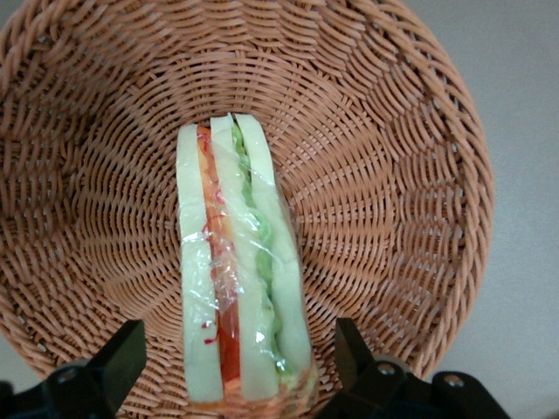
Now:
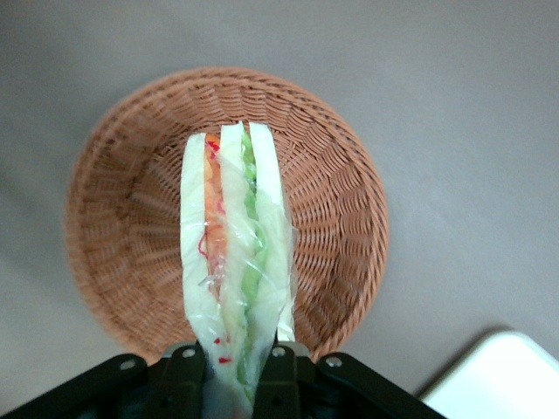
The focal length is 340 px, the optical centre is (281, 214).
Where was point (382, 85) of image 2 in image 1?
[503, 27]
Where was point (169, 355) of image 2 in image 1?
on the gripper
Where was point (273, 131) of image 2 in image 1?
[320, 75]
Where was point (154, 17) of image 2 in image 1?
out of view
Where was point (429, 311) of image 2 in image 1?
[495, 375]
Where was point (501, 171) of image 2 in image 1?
out of view
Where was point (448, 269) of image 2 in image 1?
[536, 322]
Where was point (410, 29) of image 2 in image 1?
out of view
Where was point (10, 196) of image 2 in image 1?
out of view
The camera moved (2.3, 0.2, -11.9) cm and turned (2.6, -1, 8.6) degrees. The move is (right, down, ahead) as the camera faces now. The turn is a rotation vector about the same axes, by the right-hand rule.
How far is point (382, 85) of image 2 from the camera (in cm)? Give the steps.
Same point in image 1: (503, 27)
Lens distortion: small
With the camera's turn undone = (503, 27) rotated by (-2.6, 1, -8.6) degrees = (477, 14)
Shift in x = 477 − 382 = 95 px
Pixels from centre = 477 − 281 = 196 px
Depth = (focal length × move right − pixels from centre × move ahead) / shift = (340 × 2.3 − 196 × (-11.9)) / 95 = (782 − (-2332.4)) / 95 = 3114.4 / 95 = 32.8 cm
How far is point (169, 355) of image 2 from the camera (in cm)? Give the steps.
Same point in image 1: it moves with the camera, so can't triangulate
Estimated depth ≈ 11.6 cm
